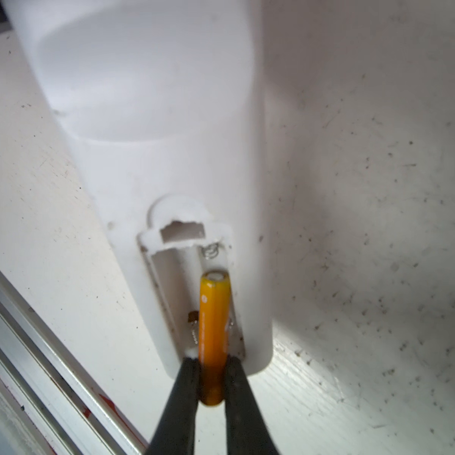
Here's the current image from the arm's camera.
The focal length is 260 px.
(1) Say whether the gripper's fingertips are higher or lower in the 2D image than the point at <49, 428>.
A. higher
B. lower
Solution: A
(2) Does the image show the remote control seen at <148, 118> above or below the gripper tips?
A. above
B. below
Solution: A
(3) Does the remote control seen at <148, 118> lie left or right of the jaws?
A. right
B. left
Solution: B
